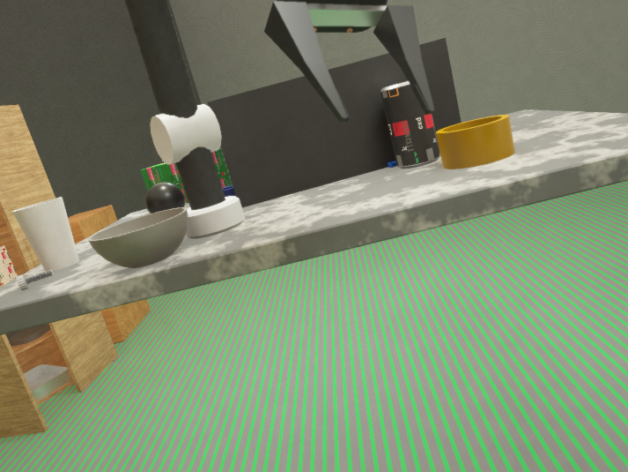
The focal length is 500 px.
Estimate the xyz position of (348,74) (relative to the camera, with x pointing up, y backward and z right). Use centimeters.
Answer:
(24.9, -77.4, 5.3)

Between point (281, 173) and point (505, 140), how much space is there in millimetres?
337

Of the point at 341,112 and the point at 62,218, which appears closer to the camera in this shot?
the point at 341,112

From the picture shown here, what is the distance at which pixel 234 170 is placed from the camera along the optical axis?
0.790 metres

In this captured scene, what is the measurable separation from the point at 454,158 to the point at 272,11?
0.359 m

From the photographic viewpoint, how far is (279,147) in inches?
31.05

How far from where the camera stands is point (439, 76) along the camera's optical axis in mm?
788

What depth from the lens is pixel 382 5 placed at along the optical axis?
40.7 centimetres

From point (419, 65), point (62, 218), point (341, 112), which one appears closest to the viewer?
point (341, 112)

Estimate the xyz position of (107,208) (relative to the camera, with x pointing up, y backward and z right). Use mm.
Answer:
(132, -2424, -998)

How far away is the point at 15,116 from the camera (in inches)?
72.47

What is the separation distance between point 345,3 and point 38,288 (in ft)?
1.618

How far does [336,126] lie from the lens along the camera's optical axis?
790mm

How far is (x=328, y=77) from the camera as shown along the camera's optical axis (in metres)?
0.354

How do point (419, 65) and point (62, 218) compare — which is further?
point (62, 218)

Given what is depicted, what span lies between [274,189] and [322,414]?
2.576ft

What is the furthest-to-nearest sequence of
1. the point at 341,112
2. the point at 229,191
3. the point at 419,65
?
the point at 229,191 > the point at 419,65 > the point at 341,112

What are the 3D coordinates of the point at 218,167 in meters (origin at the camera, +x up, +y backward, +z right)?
(0.143, -1.042, -0.197)

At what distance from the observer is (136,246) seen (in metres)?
0.547

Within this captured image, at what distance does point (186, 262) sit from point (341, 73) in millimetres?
401

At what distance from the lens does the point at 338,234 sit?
533 mm

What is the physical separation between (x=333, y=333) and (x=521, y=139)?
3.934ft
